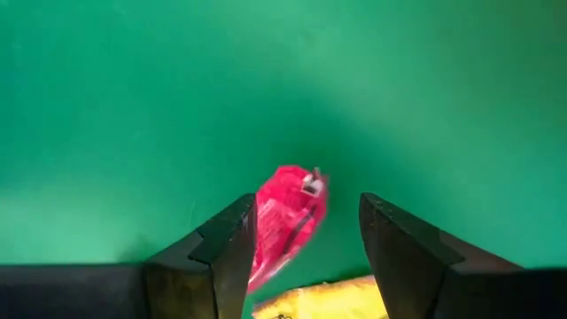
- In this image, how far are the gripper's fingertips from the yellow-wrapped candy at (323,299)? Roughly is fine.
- Distance from the claw tips to the yellow-wrapped candy at (323,299) is estimated at 2 inches.
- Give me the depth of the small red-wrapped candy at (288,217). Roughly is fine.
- The distance between the lens and the small red-wrapped candy at (288,217) is 5 inches.
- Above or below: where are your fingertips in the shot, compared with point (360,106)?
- The fingertips appear below point (360,106) in the shot.
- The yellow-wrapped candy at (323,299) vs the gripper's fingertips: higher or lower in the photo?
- In the photo, the yellow-wrapped candy at (323,299) appears lower than the gripper's fingertips.
